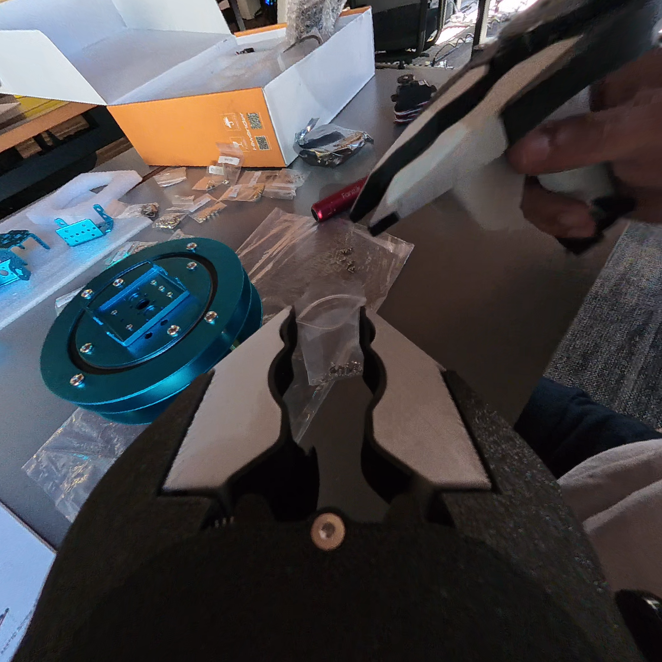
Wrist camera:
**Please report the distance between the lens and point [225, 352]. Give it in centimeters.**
About 15.6 centimeters.

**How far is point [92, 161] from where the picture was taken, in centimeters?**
About 169.8 centimeters.

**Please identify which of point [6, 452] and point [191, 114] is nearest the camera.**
Point [6, 452].

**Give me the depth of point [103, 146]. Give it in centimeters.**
About 104.3 centimeters.

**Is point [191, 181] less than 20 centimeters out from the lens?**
No.

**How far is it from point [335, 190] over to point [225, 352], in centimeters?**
About 26.5 centimeters.

